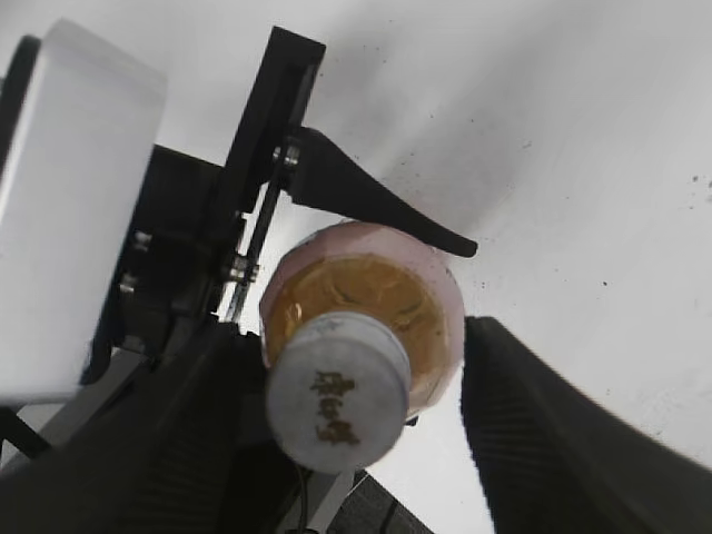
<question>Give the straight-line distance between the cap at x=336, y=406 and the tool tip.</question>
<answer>12 mm</answer>
